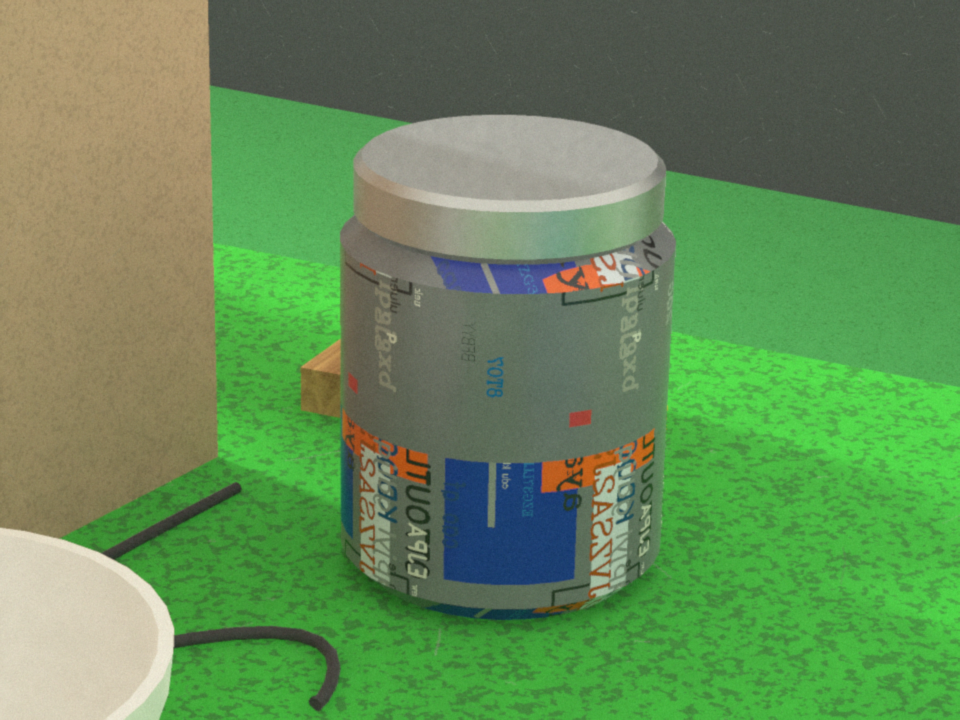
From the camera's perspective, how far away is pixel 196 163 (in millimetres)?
620

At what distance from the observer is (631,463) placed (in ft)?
1.849

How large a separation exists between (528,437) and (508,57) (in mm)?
3536

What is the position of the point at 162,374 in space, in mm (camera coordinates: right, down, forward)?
(-83, 4, 627)

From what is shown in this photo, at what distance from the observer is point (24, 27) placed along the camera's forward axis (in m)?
0.556

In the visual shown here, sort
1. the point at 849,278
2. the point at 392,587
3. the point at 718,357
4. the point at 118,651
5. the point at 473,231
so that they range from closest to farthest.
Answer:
the point at 118,651
the point at 473,231
the point at 392,587
the point at 718,357
the point at 849,278

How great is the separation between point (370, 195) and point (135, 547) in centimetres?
11.6

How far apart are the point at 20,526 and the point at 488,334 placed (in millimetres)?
136

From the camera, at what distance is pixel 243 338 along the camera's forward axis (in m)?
0.739

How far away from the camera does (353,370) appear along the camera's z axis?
1.853 feet

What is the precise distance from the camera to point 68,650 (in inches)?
19.84

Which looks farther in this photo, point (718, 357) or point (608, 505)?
point (718, 357)

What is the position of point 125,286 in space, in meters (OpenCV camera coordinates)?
(-0.089, -0.019, 0.607)

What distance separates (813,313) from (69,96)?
9.262 ft

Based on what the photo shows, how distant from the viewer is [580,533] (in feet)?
1.839

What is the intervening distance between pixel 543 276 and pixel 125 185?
122 mm

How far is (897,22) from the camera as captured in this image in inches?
144.37

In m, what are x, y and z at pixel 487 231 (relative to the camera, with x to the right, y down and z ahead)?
(0.002, -0.028, 0.533)

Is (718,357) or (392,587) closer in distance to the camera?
(392,587)

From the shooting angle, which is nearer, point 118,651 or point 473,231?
point 118,651

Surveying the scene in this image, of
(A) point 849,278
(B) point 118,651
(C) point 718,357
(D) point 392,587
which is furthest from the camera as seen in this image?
(A) point 849,278

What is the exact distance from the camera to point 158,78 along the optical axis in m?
0.600

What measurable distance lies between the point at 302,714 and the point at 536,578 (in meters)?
0.067
